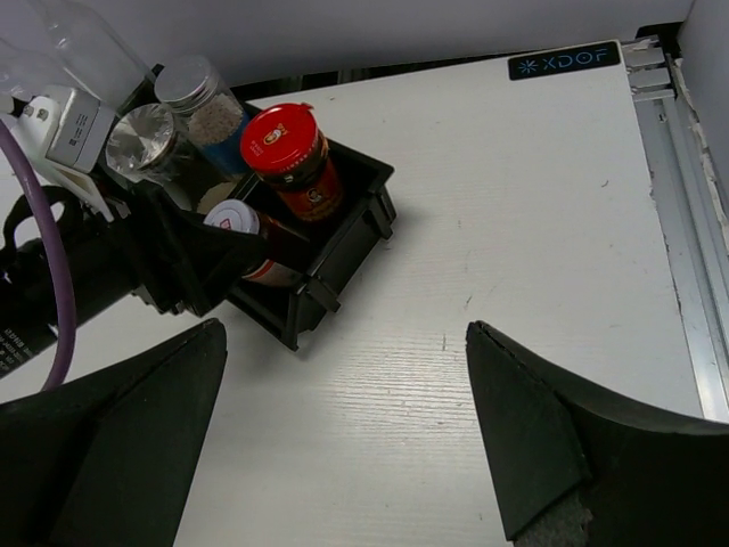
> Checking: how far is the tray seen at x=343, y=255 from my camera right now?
0.398 m
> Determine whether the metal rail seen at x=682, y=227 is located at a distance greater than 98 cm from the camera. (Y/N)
N
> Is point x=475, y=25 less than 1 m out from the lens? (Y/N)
Y
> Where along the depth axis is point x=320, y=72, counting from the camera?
0.587 m
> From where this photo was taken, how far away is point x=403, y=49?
0.538 m
